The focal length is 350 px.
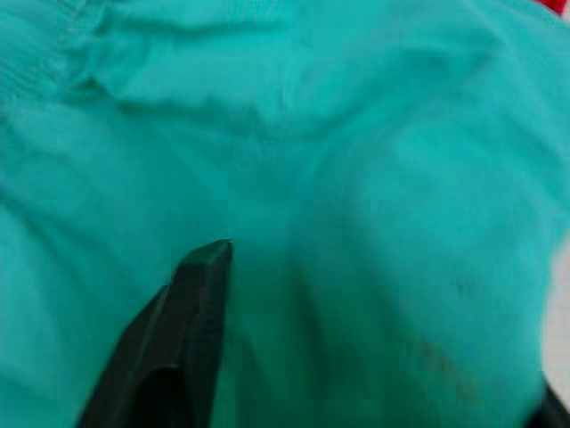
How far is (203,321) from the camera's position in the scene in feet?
0.24

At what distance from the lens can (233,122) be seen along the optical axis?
10.1 cm

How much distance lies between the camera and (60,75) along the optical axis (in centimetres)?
10.4

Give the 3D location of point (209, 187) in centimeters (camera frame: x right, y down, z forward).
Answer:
(-2.3, -0.7, 10.3)

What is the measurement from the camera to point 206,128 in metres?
0.10

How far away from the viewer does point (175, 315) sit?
0.07m

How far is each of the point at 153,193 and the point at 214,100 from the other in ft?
0.11

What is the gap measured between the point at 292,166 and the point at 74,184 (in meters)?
0.06

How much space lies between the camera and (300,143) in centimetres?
9.8

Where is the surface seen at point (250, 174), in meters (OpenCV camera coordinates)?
(-0.010, -0.011, 0.102)

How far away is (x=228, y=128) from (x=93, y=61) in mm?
47

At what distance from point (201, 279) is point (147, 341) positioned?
0.02 m

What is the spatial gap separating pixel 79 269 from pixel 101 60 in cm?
6.2

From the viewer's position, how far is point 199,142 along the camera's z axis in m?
0.10

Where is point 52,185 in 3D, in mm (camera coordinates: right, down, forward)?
(-69, -7, 101)

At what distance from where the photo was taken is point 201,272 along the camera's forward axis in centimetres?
7.7

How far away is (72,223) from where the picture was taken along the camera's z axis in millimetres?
99
